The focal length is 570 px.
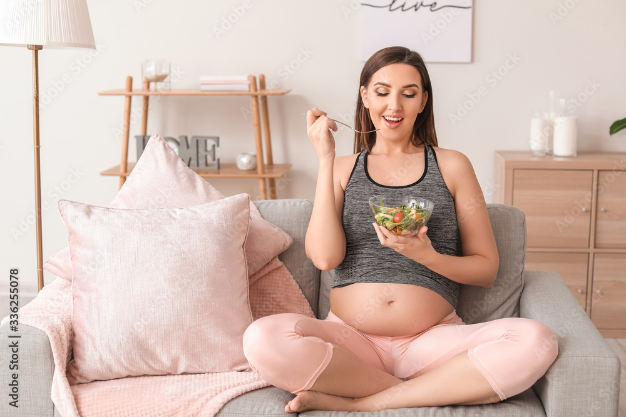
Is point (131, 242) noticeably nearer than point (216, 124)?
Yes

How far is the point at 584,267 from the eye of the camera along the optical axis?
262 cm

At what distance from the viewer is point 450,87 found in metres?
2.86

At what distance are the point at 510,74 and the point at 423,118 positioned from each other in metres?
1.39

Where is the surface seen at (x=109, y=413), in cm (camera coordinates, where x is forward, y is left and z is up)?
(127, 45, -46)

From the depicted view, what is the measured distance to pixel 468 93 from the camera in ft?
9.38

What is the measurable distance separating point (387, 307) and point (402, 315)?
41 millimetres

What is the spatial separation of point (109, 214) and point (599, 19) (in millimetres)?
2496

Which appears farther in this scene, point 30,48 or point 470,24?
point 470,24

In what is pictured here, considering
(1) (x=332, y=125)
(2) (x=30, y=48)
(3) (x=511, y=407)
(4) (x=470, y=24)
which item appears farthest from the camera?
(4) (x=470, y=24)

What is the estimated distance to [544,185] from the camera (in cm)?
259

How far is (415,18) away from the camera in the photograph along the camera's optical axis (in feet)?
9.17

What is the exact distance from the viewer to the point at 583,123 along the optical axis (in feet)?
9.36

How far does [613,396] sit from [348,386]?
1.85 feet

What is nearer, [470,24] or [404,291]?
[404,291]

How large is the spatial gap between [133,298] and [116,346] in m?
0.12

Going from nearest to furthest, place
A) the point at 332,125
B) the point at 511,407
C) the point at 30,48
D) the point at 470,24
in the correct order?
the point at 511,407
the point at 332,125
the point at 30,48
the point at 470,24

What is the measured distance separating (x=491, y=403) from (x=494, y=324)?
0.58 feet

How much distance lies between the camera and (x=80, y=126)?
302 centimetres

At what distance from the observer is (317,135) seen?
152 cm

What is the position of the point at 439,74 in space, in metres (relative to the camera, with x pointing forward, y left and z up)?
(2.85, -0.63, 0.67)

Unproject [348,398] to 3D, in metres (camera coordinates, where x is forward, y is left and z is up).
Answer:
(1.31, -0.08, -0.44)
